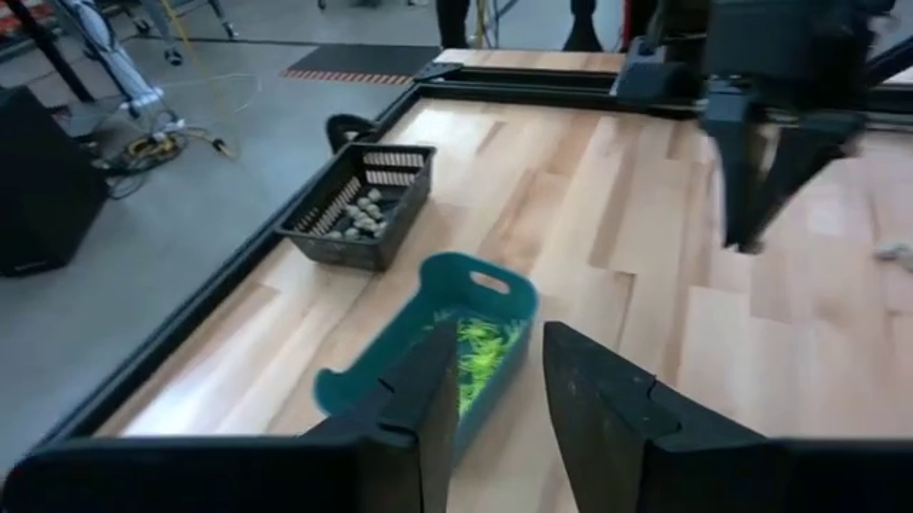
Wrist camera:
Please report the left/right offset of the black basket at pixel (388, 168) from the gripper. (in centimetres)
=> Left: 9.3 centimetres
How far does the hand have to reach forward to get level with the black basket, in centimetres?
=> ~43.1 centimetres
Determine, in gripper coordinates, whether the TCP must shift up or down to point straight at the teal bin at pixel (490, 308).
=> Down
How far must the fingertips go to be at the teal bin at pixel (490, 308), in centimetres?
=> ~26.3 centimetres
